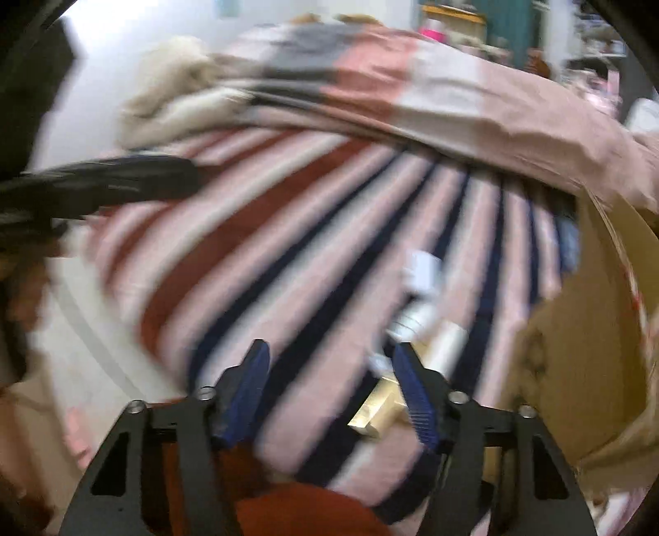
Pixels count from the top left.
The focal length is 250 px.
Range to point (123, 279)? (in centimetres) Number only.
26.3
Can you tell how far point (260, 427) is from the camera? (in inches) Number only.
6.7
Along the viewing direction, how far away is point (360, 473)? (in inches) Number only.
5.8
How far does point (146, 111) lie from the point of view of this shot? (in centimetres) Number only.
44.4
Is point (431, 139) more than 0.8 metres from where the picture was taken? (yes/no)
No
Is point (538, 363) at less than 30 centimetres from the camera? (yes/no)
Yes
